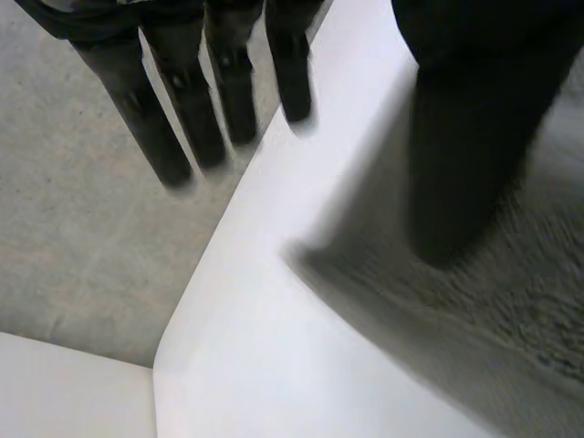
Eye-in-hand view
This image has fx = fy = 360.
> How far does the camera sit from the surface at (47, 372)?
The camera is 16.5 inches from the surface at (47, 372).
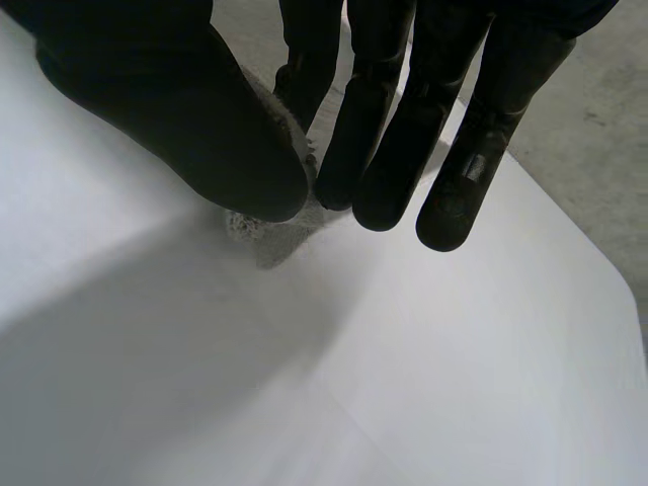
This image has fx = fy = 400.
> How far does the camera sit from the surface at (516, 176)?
The camera is 22.2 inches from the surface at (516, 176).
